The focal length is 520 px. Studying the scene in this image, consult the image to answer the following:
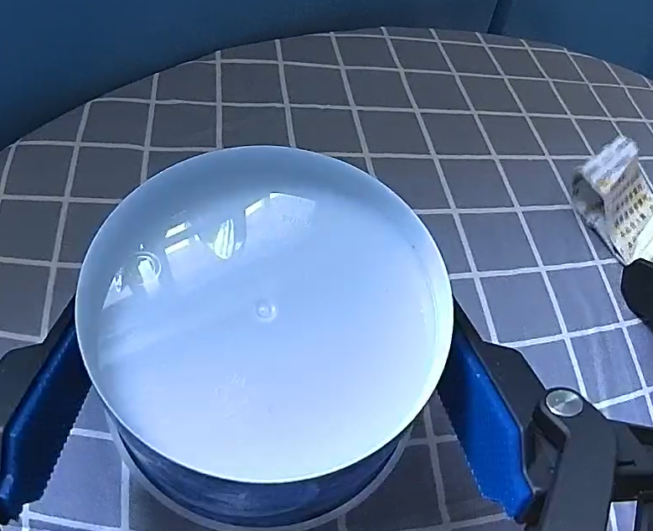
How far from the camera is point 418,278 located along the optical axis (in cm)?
9.9

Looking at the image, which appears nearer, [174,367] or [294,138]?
[174,367]

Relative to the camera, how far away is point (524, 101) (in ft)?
0.722

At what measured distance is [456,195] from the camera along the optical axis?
0.184 m

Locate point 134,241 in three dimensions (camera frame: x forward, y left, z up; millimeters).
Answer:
(96, 37, 4)

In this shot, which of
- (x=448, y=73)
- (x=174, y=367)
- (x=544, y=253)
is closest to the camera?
(x=174, y=367)

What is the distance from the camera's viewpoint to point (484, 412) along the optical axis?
0.291ft

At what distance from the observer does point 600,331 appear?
6.32 inches

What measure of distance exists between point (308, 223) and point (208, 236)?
0.020 meters

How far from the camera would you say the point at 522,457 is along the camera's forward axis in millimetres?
75

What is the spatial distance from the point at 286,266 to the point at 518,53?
0.691 ft

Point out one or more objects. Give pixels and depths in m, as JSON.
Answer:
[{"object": "round blue bin", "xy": [263, 305], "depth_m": 0.095}, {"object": "carton", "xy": [628, 210], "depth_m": 0.172}]

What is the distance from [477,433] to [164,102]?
166 mm

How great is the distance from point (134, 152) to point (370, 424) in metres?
0.136

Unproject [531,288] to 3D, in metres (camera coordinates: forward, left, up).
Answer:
(0.167, -0.069, -0.010)

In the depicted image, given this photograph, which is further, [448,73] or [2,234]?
[448,73]

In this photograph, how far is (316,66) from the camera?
21.3cm

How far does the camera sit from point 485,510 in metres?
0.127
